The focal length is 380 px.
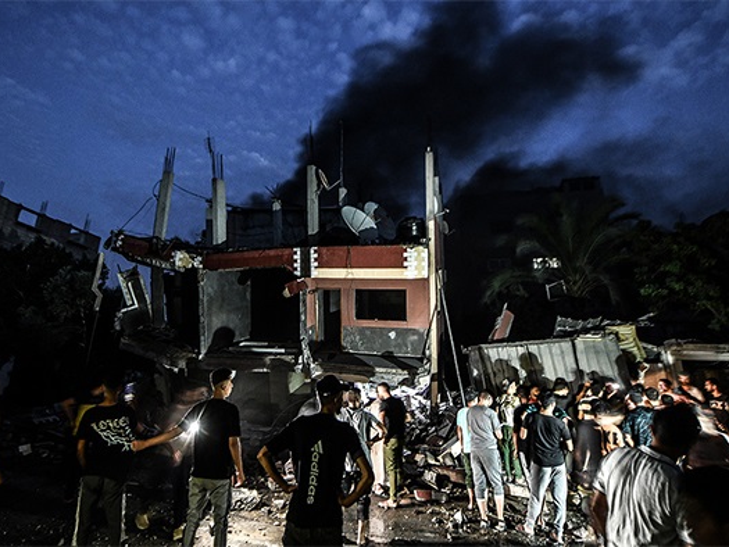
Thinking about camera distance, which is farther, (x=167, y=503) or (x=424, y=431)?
(x=424, y=431)

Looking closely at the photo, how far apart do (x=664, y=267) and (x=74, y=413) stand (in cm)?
1787

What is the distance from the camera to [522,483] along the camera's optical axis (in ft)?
25.6

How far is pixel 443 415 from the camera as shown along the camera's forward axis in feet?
36.9

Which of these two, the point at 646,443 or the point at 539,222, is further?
the point at 539,222

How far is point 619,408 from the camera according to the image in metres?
6.67

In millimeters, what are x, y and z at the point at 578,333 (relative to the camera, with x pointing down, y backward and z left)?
(1830, -12422, -6344)

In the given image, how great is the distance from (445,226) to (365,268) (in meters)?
3.73

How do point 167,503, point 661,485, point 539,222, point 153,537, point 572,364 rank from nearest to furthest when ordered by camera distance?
point 661,485
point 153,537
point 167,503
point 572,364
point 539,222

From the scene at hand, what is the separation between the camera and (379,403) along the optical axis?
284 inches

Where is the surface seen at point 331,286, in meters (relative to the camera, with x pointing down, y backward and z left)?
(0.47, -13.26, 1.22)

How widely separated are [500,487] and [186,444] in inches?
195

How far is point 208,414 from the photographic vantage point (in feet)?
13.4

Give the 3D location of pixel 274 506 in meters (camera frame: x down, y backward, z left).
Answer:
(4.22, -6.76, 1.66)

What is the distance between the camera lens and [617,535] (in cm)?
292

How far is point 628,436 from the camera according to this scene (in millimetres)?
5754

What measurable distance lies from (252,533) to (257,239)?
23.7 meters

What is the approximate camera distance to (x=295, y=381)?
41.8ft

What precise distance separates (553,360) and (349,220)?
26.3 ft

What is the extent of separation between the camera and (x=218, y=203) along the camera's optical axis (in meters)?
16.5

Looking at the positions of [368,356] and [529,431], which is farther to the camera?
[368,356]

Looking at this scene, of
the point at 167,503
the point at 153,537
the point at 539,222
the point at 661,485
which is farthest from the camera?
the point at 539,222

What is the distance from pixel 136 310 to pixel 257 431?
685 cm
